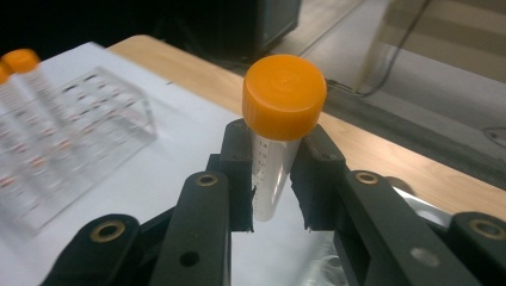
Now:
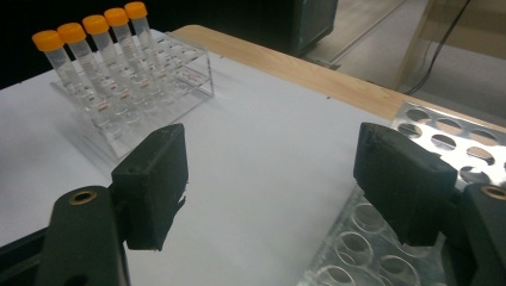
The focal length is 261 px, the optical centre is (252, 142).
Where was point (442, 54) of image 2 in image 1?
[400, 56]
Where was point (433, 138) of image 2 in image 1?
hidden
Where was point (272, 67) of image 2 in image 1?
[226, 93]
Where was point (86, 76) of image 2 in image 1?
out of view
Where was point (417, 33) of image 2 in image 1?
[377, 36]
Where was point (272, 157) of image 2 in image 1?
hidden
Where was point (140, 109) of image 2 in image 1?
[61, 170]
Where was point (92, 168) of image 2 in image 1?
[1, 243]
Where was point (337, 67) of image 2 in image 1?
hidden
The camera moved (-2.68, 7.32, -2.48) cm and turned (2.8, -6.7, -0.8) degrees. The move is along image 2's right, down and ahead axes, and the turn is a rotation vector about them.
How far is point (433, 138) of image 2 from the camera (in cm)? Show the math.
Same point in image 1: hidden, so can't triangulate
Depth by eye: about 19.8 cm
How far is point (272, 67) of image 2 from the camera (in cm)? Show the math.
Same point in image 1: (226, 93)
Lens distortion: small
Corrected for the turn = (226, 93) rotated by (-2.8, 6.7, 0.8) degrees = (257, 106)
Parallax in y = 106 - 67 = 39 px
Pixels from centre = 106 - 142 = -36 px
Depth = (focal length * move down - pixels from centre * move ahead) / parallax = (261 * 7.32 - (-36) * (-2.48)) / 39 = (1910.52 - 89.28) / 39 = 1821.24 / 39 = 46.7 cm
